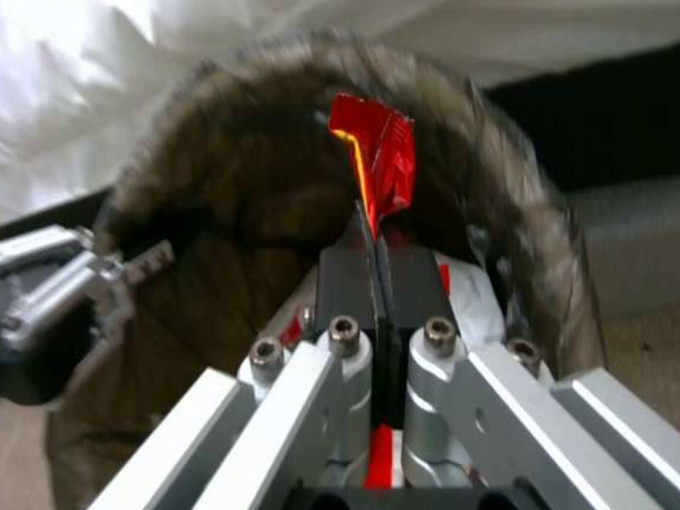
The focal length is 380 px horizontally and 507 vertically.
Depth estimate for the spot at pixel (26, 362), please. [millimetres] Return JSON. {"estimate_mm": 174}
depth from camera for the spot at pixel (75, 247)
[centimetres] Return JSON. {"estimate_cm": 21.0}
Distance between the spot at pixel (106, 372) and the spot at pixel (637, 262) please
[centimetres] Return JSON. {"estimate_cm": 38.3}
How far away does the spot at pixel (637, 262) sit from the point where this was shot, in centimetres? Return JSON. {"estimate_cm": 28.8}
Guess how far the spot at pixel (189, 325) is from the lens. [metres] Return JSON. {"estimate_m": 0.304}
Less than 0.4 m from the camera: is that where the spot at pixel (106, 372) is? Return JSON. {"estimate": true}
